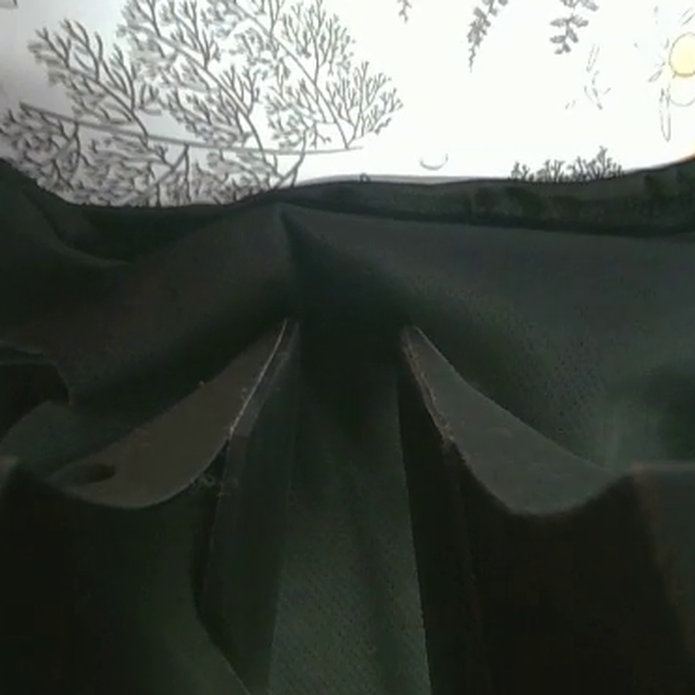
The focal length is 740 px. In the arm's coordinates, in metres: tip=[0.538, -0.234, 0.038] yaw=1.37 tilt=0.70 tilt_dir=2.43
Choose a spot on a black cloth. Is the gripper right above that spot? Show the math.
Black cloth: at (665, 311)
Spot straight below the gripper: (340, 339)
Gap right in the picture ≈ 0.072 m
Gap up in the picture ≈ 0.001 m
Picture right, in the arm's axes = (cos(yaw), sin(yaw)) = (cos(1.37), sin(1.37)) = (0.199, 0.980)
Picture up, in the arm's axes = (-sin(yaw), cos(yaw)) = (-0.980, 0.199)
Move = gap right × picture right + gap up × picture up = 0.072 × (0.199, 0.980) + 0.001 × (-0.980, 0.199) = (0.013, 0.071) m
Goal = tip + move = (0.538, -0.234) + (0.013, 0.071) = (0.551, -0.163) m
Distance to move = √(0.013² + 0.071²) = 0.072 m
Lined up (within 0.02 m)? 0.072 ≥ 0.02, so no
